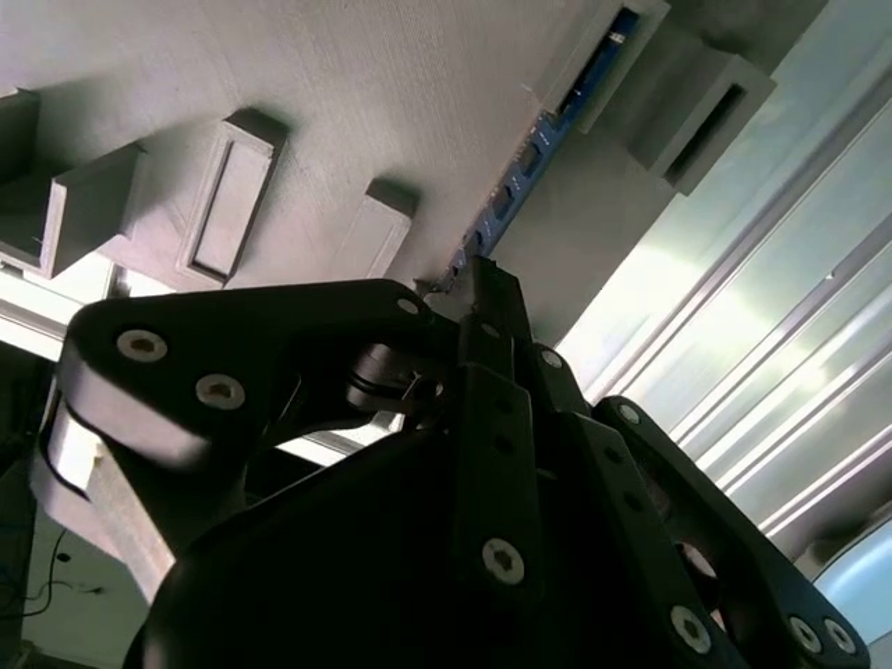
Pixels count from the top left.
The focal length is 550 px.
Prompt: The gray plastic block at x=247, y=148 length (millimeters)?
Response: It measures roughly 59 millimeters.

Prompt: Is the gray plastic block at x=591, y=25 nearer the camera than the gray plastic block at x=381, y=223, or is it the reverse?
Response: The gray plastic block at x=591, y=25 is closest.

